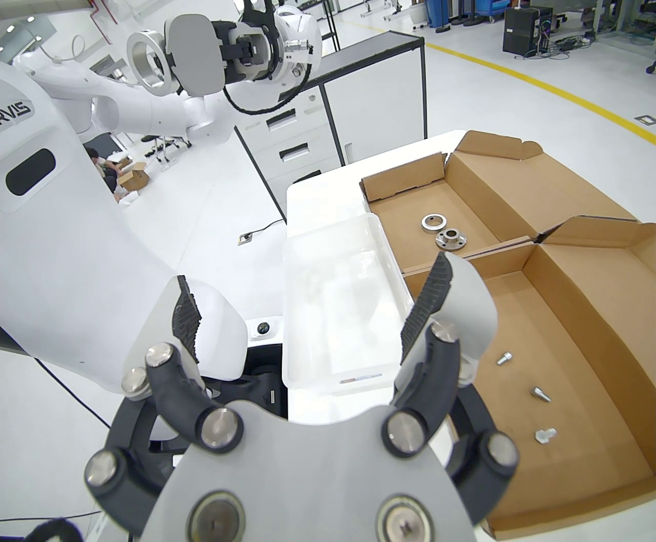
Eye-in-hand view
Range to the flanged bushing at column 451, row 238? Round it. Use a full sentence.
The estimated depth of the flanged bushing at column 451, row 238 from the camera is 47 cm.
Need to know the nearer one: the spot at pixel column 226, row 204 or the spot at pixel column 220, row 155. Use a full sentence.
Between the spot at pixel column 226, row 204 and the spot at pixel column 220, row 155, the lens is nearest to the spot at pixel column 226, row 204.
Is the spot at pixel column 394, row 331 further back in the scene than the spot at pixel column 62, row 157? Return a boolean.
true
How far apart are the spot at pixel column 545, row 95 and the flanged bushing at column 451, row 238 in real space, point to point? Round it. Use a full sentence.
The spot at pixel column 545, row 95 and the flanged bushing at column 451, row 238 are 272 cm apart.
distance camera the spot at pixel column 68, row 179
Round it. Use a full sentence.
Seen from the camera, the spot at pixel column 68, row 179 lies at a depth of 28 cm.
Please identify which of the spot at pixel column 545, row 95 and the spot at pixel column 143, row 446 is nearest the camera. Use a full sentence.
Weighing the spot at pixel column 545, row 95 against the spot at pixel column 143, row 446 for camera distance, the nearer is the spot at pixel column 143, row 446.
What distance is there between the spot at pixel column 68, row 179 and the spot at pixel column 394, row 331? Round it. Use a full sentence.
The spot at pixel column 394, row 331 lies at a distance from the spot at pixel column 68, row 179 of about 50 cm.
